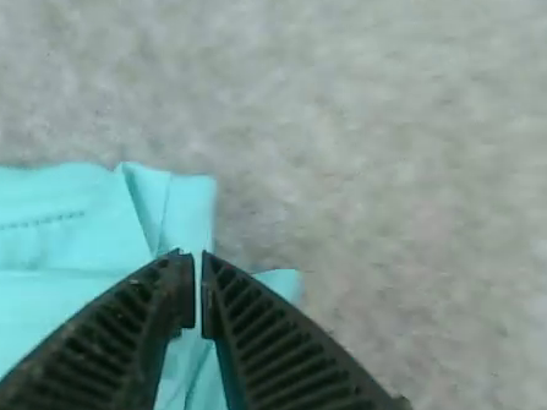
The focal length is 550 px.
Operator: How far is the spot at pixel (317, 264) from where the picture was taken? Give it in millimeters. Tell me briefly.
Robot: Looks like 207 millimetres.
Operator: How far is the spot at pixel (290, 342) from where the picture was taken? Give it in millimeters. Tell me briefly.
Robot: Looks like 104 millimetres.
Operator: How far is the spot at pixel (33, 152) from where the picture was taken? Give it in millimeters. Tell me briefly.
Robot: Looks like 167 millimetres.
